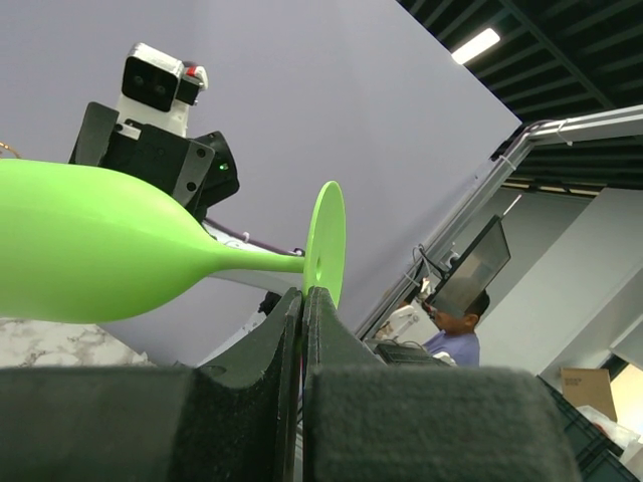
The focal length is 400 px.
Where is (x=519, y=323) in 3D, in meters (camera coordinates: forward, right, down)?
(3.040, 1.513, 0.602)

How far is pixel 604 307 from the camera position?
260.0 cm

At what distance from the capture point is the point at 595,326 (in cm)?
263.0

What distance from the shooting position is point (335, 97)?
0.823 meters

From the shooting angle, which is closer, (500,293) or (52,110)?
(52,110)

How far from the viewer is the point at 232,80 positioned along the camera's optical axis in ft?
2.648

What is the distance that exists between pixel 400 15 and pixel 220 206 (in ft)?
1.788

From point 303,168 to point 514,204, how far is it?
416.4 cm

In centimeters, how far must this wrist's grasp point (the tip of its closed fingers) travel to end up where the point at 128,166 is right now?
25.1

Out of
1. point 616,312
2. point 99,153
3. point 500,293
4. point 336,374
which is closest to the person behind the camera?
point 336,374

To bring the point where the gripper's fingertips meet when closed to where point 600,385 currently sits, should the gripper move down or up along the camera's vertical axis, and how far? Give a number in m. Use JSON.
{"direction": "down", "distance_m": 0.859}

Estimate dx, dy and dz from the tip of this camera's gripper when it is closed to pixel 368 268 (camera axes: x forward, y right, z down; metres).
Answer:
(0.761, 0.106, 0.033)

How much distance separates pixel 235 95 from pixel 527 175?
13.973ft

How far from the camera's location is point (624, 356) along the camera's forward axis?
2.588 m

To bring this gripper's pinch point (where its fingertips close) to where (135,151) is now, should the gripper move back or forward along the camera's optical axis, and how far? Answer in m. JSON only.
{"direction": "forward", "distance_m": 0.177}

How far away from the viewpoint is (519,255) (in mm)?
3843

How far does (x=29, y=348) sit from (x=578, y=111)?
3.306 metres

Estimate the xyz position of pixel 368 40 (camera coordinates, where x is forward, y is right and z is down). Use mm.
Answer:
(802, 88, -422)

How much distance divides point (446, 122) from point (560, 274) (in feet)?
8.947

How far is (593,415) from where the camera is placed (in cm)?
224.8

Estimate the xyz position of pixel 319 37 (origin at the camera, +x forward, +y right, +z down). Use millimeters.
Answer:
(796, -11, -425)

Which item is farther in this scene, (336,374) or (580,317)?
(580,317)

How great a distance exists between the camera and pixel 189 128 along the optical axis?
32.35 inches

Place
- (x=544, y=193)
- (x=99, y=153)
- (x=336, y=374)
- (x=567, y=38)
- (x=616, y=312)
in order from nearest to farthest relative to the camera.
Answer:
1. (x=336, y=374)
2. (x=99, y=153)
3. (x=567, y=38)
4. (x=616, y=312)
5. (x=544, y=193)

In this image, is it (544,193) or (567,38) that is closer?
(567,38)

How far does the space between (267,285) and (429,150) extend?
50.6 centimetres

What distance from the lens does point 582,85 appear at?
2.550 meters
